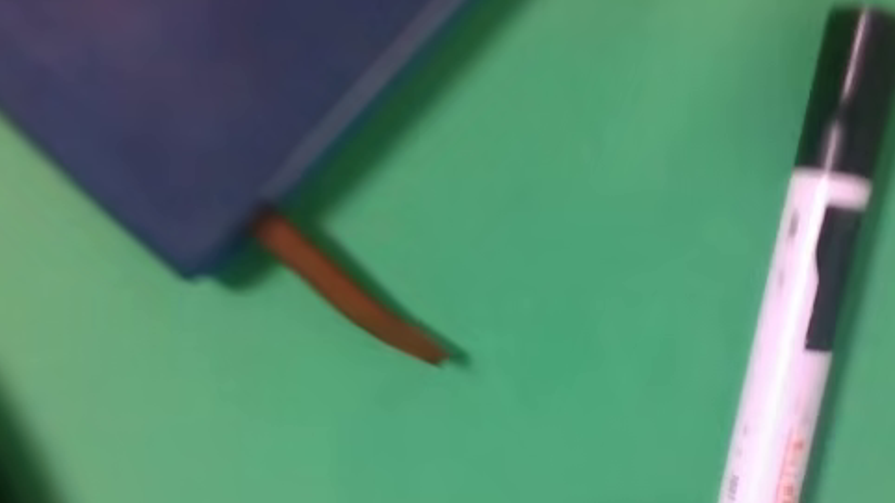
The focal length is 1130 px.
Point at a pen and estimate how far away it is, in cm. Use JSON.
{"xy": [780, 388], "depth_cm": 22.2}
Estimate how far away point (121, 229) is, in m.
0.231
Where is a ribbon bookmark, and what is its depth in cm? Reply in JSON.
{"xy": [346, 294], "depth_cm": 22.2}
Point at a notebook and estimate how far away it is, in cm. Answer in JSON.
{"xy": [186, 71], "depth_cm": 22.0}
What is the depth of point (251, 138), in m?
0.221
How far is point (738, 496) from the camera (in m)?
0.229
